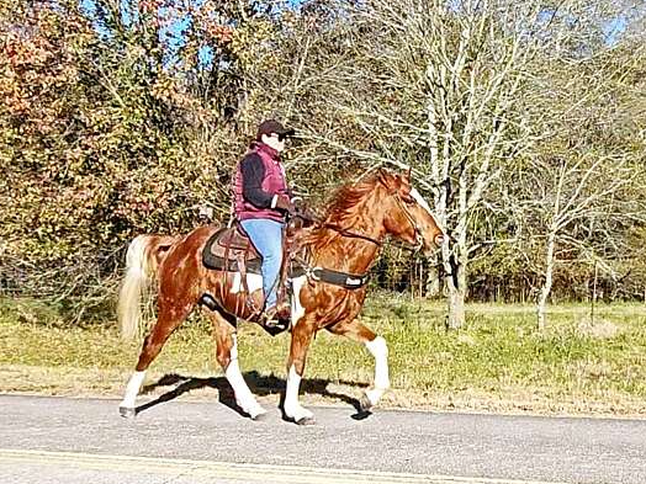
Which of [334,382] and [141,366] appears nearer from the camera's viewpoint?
[141,366]

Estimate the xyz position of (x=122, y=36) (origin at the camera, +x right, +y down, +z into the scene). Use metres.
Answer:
(-4.34, -4.46, 19.90)

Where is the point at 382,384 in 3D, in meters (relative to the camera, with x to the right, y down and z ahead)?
(0.58, 1.39, 8.91)

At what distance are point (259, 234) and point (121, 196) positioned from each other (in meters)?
10.4

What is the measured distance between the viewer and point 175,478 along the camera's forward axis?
665cm

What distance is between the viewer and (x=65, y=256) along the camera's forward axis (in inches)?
803

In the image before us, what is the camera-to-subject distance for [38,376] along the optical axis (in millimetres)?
13093

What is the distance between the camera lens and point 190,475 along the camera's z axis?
22.0 ft

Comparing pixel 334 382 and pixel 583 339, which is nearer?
pixel 334 382

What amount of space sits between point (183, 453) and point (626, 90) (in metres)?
16.9

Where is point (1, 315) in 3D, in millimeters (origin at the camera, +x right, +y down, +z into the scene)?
(-8568, 1974, 24513)

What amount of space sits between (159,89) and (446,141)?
21.0ft

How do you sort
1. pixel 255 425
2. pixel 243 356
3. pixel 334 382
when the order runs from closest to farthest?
pixel 255 425, pixel 334 382, pixel 243 356

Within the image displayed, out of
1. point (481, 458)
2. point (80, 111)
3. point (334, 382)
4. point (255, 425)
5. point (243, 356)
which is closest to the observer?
point (481, 458)

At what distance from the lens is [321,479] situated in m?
6.51

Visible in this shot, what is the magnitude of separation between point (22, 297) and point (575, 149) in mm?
14584

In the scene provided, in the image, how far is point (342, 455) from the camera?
7.33 m

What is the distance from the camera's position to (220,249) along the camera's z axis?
963 centimetres

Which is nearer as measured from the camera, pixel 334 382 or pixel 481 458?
pixel 481 458

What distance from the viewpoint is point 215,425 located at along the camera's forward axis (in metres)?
8.81

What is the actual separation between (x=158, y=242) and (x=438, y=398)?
361 centimetres

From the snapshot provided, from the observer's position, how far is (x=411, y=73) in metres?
20.7

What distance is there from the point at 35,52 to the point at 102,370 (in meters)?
7.78
